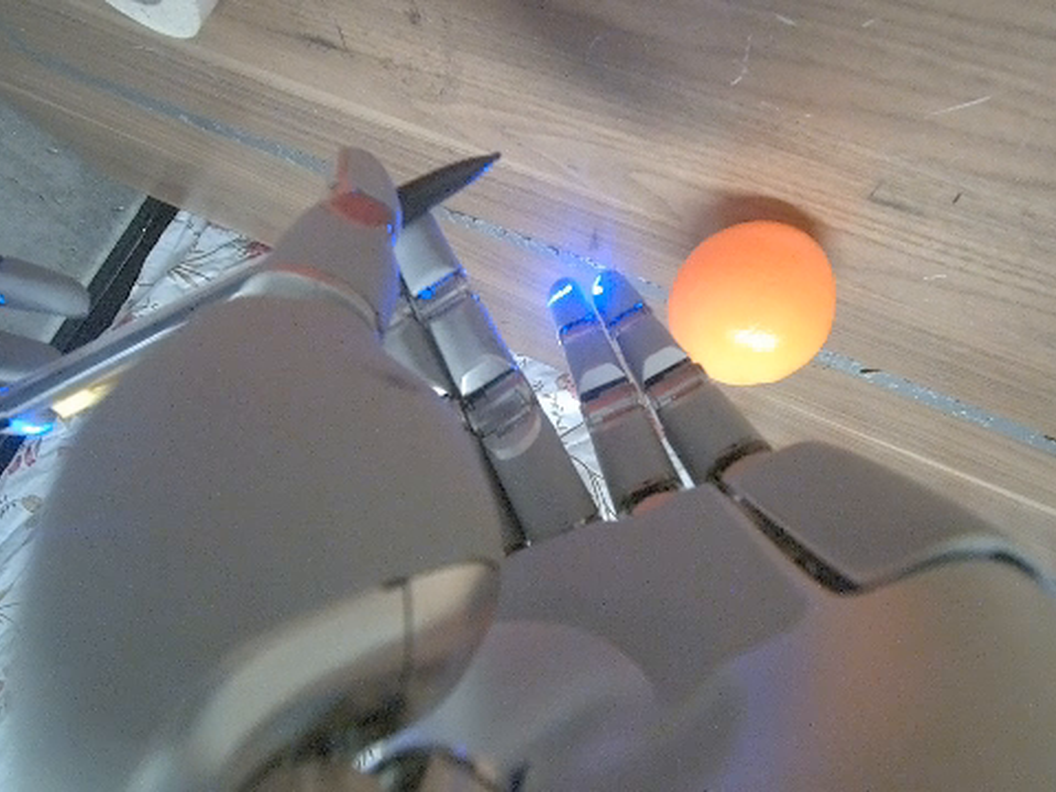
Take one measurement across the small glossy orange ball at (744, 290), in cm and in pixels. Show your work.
True size ~ 7.0 cm
Opposite edges: (700, 246), (812, 358)
Size in pixels = sqrt((812 - 700)**2 + (358 - 246)**2) = 158 px
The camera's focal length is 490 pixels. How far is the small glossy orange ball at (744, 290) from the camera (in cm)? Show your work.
Distance = focal length * true size / size in pixels = 490 * 7.0 / 158 = 21.7 cm
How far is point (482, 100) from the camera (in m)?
0.254
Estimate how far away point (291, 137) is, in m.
0.374
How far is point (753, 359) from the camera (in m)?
0.229
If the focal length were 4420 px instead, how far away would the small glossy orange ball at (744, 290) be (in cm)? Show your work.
Distance = focal length * true size / size in pixels = 4420 * 7.0 / 158 = 195.8 cm
